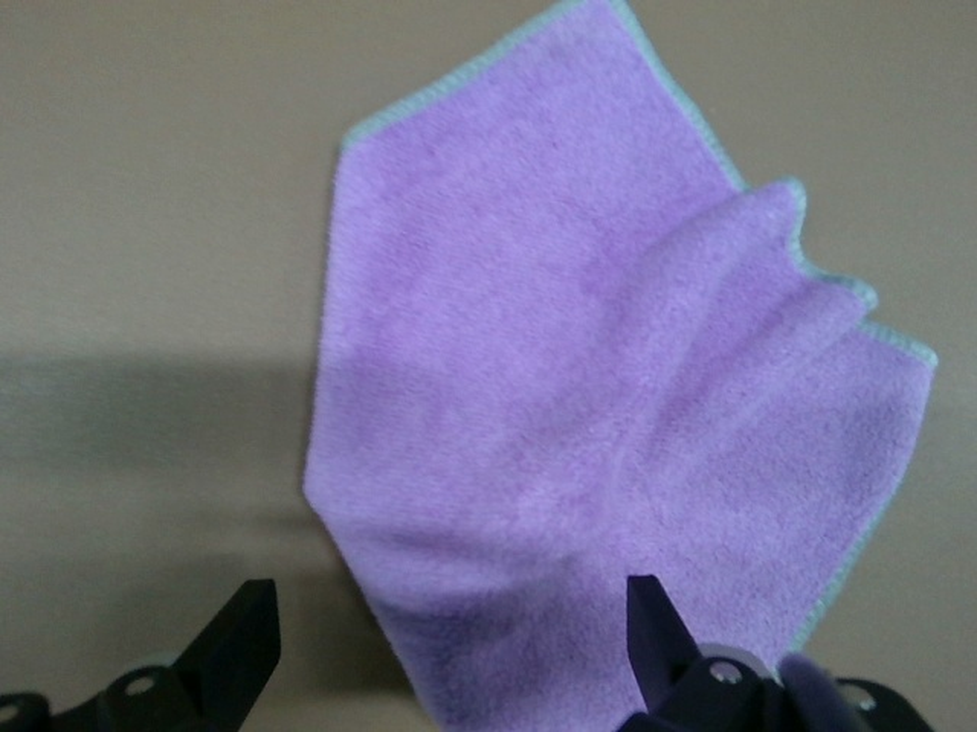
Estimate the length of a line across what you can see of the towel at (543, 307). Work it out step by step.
True size ≈ 20.3 cm
Endpoints: (414, 94), (752, 650)
Apparent size = √((752 - 414)² + (650 - 94)²) = 651 px
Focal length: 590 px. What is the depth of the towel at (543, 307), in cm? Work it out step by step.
Depth = focal length × true size / apparent size = 590 × 20.3 / 651 = 18.4 cm
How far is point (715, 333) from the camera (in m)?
0.188
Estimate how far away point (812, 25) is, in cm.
21.0
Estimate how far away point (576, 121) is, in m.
0.190
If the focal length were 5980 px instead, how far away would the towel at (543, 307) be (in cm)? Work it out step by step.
Depth = focal length × true size / apparent size = 5980 × 20.3 / 651 = 186.5 cm
